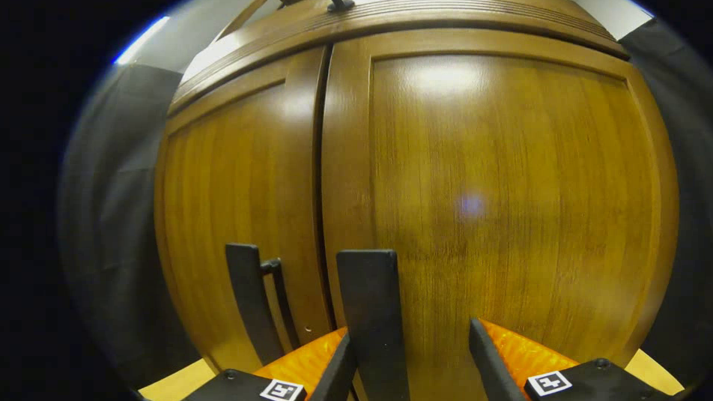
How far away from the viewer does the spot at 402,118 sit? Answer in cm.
About 13.7 cm.

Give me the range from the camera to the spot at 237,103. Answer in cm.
About 19.5 cm.

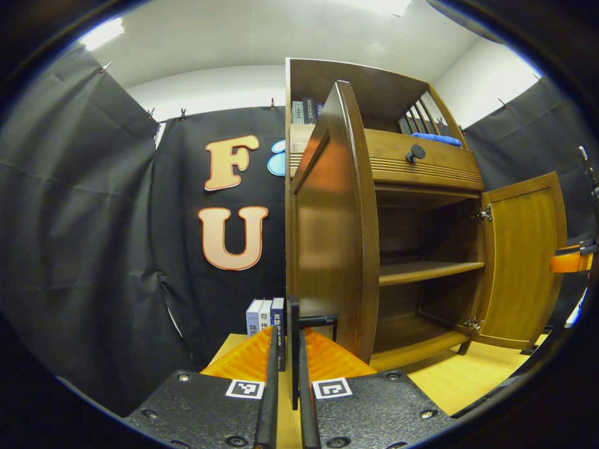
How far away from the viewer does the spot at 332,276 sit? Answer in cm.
About 18.1 cm.

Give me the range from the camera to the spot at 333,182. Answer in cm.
About 18.1 cm.

